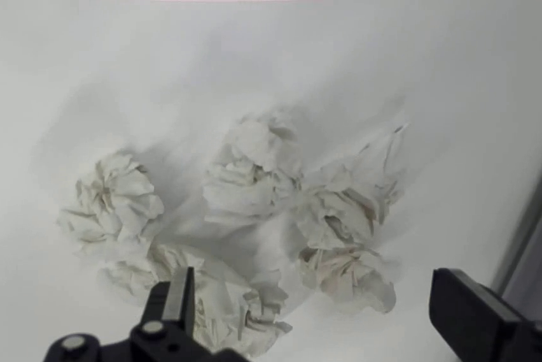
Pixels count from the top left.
Query: how wide would u say the paper located at (x=111, y=222) is
No need to be exact.
Result: around 42 mm
